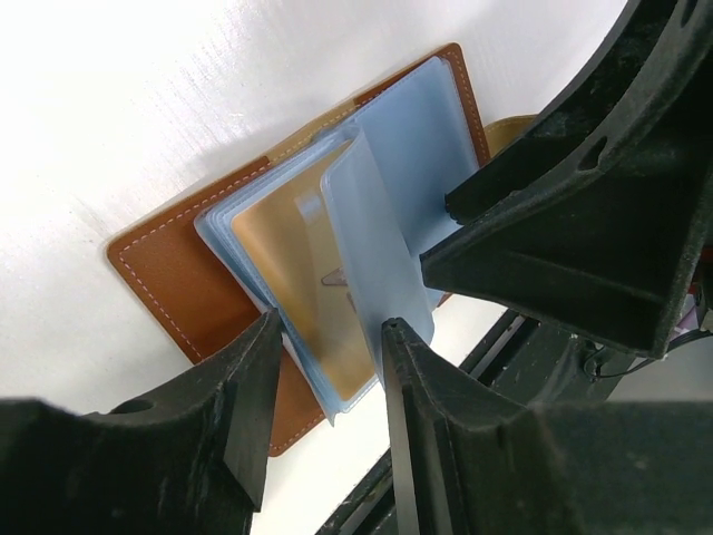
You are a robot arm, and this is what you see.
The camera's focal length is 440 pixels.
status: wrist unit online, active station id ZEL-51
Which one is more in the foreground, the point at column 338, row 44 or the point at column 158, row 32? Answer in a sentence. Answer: Of the point at column 338, row 44 and the point at column 158, row 32, the one in front from the camera's view is the point at column 158, row 32.
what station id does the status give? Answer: the active station id is ZEL-51.
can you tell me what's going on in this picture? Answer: a black gripper is positioned over an open brown stitched card holder with clear bluish sleeves, lying on a white surface.
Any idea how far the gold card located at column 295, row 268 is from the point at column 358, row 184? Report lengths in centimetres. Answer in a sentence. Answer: The distance from the gold card located at column 295, row 268 to the point at column 358, row 184 is 3.5 centimetres.
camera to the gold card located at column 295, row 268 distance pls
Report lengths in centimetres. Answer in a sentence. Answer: From the lens, the gold card located at column 295, row 268 is about 14.6 centimetres away.
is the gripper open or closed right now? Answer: the gripper is open, with a gap between its fingers.
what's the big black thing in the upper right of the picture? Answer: it looks like a chunky black plastic part with pointed ends, probably part of the gripper.
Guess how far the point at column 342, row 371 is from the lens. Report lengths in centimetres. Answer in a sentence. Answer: The camera sees the point at column 342, row 371 at a depth of 16.4 centimetres.
